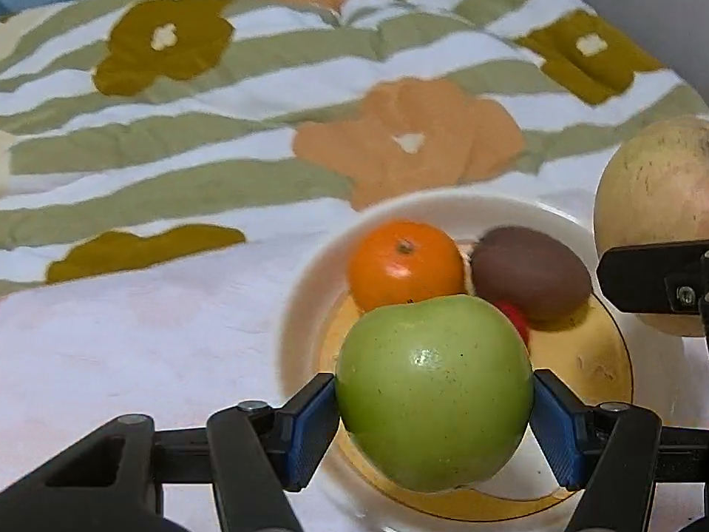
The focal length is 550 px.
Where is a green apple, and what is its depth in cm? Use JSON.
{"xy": [435, 378], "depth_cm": 12.3}
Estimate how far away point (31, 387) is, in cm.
24.7
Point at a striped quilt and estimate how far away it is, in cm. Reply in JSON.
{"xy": [106, 134], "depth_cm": 64.6}
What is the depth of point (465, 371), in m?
0.124
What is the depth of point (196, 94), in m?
0.704
